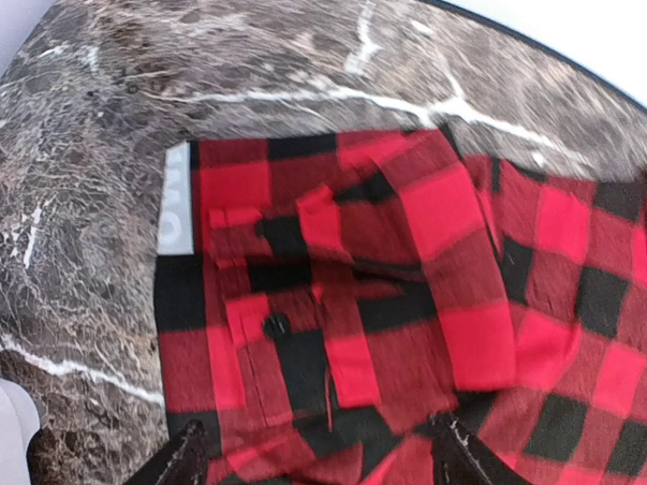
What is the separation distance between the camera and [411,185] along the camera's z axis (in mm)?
174

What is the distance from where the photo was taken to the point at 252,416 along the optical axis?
0.504 feet

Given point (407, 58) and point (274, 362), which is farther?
point (407, 58)

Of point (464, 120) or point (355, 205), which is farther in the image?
point (464, 120)

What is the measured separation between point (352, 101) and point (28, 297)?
0.748 feet

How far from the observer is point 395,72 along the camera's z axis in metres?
0.205

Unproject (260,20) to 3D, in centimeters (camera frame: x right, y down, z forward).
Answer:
(-4.1, -14.7, 21.2)

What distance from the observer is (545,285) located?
6.89 inches

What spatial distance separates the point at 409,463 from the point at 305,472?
54mm

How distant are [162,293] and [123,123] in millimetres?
110

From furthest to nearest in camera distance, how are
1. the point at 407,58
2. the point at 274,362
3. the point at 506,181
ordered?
1. the point at 407,58
2. the point at 506,181
3. the point at 274,362

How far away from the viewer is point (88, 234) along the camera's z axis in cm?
18.0

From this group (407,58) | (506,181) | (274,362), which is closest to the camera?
(274,362)

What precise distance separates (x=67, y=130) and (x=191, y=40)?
0.102 meters

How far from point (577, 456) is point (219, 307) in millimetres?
224

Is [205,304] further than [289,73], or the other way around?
[289,73]

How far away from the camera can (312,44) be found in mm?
208

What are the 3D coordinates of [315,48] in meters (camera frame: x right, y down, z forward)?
(-0.004, -0.120, 0.207)

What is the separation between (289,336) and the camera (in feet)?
0.533

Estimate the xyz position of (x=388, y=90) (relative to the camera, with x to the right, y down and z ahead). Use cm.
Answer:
(3.9, -8.9, 20.2)

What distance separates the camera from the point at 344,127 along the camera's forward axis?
196 mm

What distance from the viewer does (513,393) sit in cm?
16.4

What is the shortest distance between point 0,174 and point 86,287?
0.122 metres
